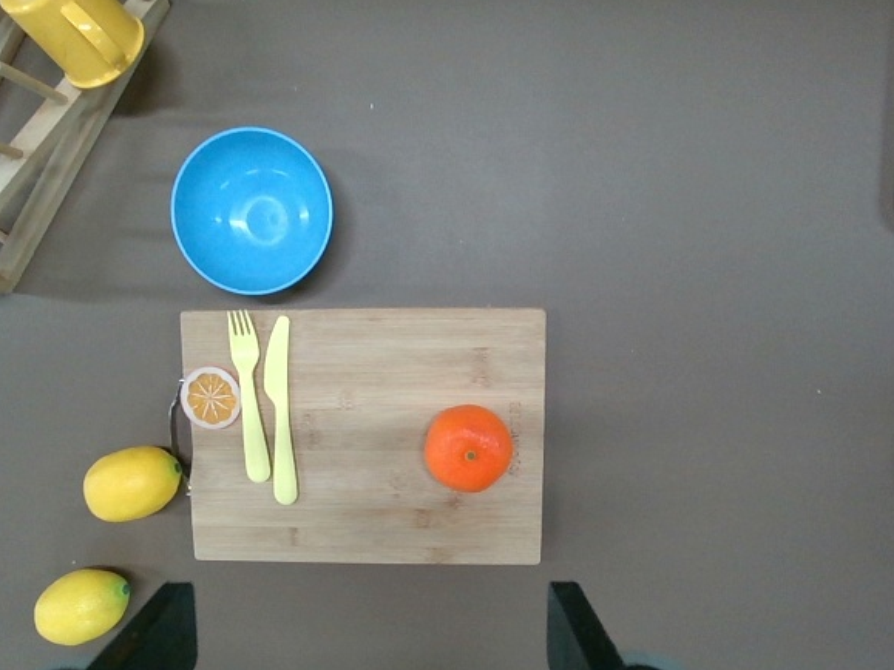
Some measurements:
Q: For the blue bowl, is its width over 9 cm? Format: JSON
A: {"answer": true}
Q: Can I get the width of the orange at pixel (470, 443)? (Unit: centimeters) No need to be exact. Format: JSON
A: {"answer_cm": 7}
